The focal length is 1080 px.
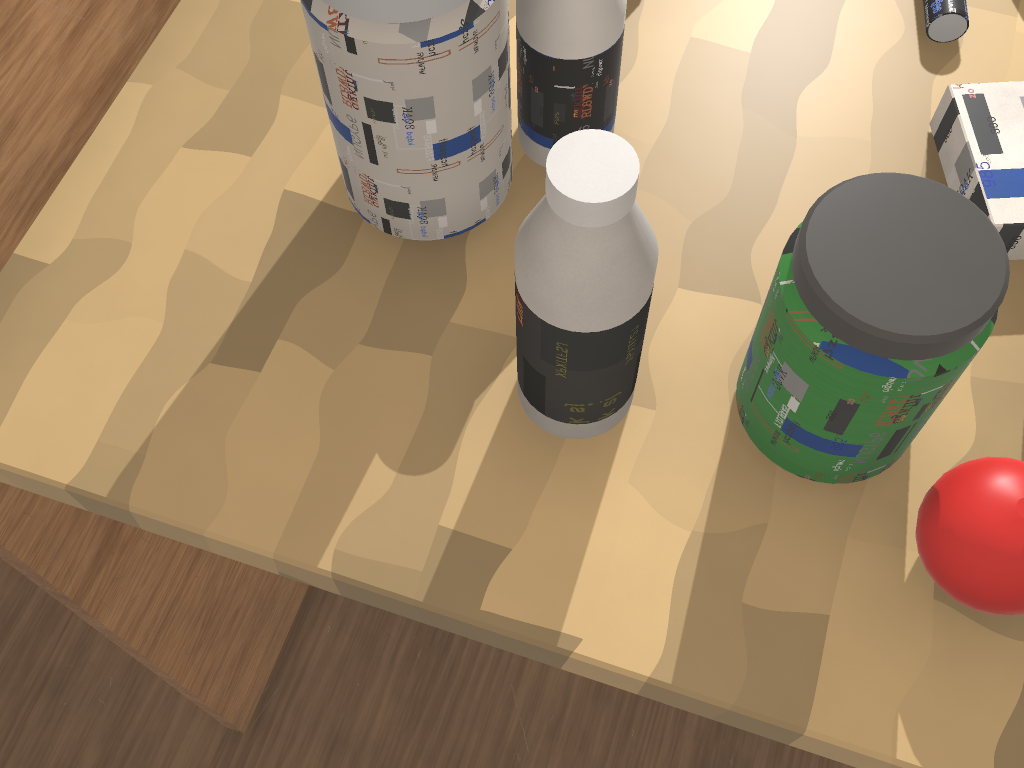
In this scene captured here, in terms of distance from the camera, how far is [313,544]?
1.471 ft

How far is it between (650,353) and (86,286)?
0.873 feet

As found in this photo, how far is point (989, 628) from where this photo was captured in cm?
42.8

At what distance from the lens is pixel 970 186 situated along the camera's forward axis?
501mm

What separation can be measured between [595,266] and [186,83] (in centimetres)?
30.9

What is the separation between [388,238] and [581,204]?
0.197m

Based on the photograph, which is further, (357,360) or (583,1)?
(357,360)

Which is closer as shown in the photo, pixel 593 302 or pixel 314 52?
pixel 593 302

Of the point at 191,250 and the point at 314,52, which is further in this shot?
the point at 191,250

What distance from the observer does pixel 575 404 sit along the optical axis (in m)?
0.439

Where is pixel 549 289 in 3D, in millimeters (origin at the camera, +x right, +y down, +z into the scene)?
(13, -33, 375)

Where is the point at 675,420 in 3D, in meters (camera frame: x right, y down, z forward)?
(0.071, 0.016, 0.472)

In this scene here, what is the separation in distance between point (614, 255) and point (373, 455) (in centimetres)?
15.8

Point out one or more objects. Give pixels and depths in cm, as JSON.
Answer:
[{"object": "jar", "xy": [869, 324], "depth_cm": 35.6}]

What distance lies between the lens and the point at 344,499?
458mm

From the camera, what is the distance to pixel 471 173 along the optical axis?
48.0cm

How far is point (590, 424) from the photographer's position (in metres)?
0.457

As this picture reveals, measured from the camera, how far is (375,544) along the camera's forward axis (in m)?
0.448
